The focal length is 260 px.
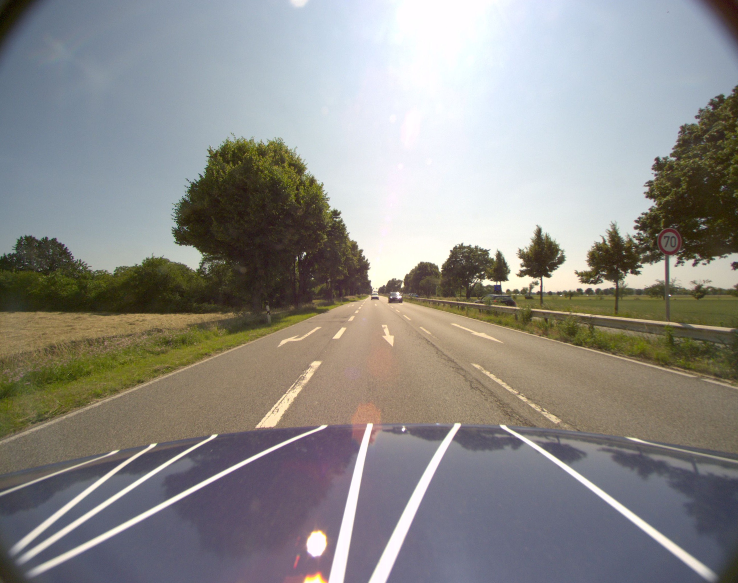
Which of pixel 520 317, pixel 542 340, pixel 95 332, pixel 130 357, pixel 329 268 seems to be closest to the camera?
pixel 130 357

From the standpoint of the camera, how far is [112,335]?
16926mm

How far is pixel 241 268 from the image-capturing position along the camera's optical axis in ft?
58.3

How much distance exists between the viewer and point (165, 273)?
1521 inches

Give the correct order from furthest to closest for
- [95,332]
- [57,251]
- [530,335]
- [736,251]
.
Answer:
[57,251], [95,332], [736,251], [530,335]

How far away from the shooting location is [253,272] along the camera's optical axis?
18753 millimetres

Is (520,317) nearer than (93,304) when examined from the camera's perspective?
Yes

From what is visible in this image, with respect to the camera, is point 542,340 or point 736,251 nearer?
point 542,340

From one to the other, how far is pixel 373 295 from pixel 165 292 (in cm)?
3874

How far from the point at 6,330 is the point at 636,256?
4652 cm

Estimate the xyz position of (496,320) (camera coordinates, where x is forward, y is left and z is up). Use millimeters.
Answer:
(12352, -6026, -1258)

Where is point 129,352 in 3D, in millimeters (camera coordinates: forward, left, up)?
(7312, 6808, -1633)

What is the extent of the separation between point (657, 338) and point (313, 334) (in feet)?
33.3

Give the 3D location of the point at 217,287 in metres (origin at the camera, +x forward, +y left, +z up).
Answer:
(40.50, 23.92, 1.13)

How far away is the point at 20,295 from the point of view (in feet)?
135

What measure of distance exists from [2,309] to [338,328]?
64.5m

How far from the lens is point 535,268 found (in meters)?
32.8

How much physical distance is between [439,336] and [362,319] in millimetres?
7202

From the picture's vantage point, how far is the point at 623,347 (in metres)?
6.53

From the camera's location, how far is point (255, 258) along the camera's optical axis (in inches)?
710

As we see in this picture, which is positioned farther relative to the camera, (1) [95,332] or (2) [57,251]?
(2) [57,251]

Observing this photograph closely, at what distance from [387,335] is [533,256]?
103 ft

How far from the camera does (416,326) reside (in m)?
12.5
